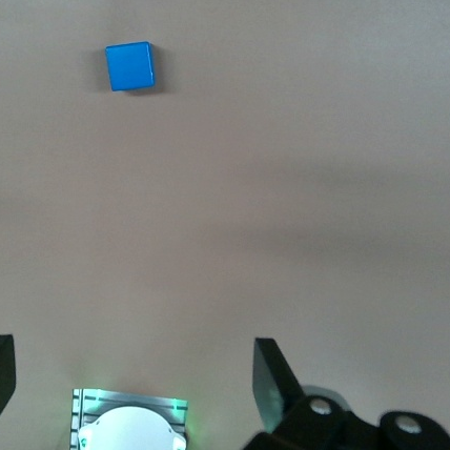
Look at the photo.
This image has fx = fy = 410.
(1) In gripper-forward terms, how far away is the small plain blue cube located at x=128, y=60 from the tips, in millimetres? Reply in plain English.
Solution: The gripper's remaining advance to be level with the small plain blue cube located at x=128, y=60 is 319 mm.
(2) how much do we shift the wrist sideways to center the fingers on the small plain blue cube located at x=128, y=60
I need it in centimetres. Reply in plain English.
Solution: The TCP must translate sideways to align with the small plain blue cube located at x=128, y=60, by 2.8 cm left.
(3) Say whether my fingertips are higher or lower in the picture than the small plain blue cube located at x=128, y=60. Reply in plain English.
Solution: The fingertips are lower in the picture.
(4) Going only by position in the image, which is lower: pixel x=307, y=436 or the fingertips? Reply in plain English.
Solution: In the image, pixel x=307, y=436 appears lower than the fingertips.
